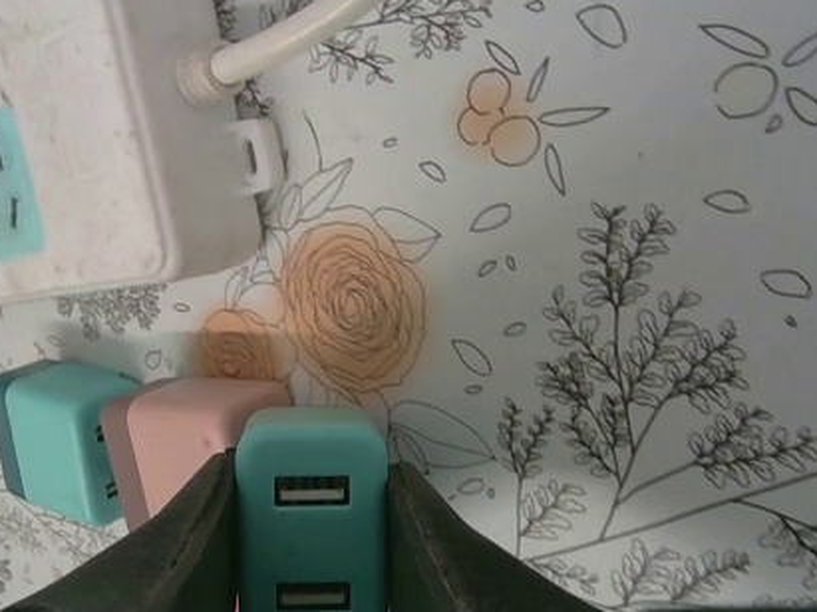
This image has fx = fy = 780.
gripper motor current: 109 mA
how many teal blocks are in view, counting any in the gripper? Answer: Two
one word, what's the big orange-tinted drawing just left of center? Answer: Flower
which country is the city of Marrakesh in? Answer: Morocco
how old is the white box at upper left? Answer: Can't tell from a photo
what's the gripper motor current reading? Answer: The gripper motor current is 109 mA.
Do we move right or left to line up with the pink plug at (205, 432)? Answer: Left, judging by the image.
